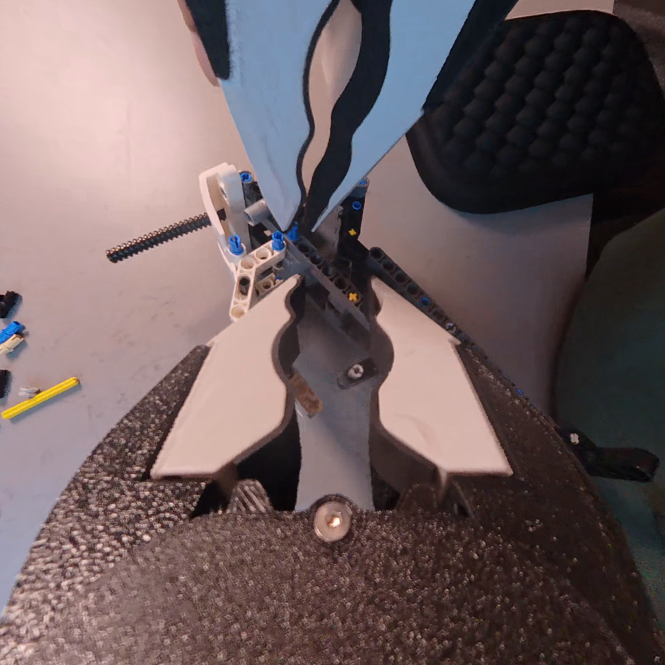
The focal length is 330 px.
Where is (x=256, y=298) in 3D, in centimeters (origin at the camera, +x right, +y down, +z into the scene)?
(-3.3, -1.6, 14.6)

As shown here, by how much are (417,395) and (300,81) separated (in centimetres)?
8.6

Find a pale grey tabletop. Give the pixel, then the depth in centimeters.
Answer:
(78, 93), 20.3 centimeters

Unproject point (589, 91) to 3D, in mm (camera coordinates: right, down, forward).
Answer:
(172, -162, 204)

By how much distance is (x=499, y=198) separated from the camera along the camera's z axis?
20.1 centimetres

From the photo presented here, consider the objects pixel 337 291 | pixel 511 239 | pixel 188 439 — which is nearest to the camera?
pixel 188 439

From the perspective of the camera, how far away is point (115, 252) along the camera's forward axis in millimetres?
156

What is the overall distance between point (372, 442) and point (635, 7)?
1.822 meters

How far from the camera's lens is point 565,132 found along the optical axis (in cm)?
20.1

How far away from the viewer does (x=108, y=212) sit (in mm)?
200

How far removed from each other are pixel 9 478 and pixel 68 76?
241 millimetres

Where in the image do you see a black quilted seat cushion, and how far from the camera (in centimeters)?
(543,106), 20.1 centimeters

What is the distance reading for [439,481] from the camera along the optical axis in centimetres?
6.4

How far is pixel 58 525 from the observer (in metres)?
0.059

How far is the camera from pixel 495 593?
0.046m

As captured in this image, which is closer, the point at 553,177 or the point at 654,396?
the point at 654,396

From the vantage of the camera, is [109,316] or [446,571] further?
[109,316]

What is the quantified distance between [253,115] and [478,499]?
4.14 inches

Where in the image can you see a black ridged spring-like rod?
(158,237)

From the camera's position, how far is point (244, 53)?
0.074 m
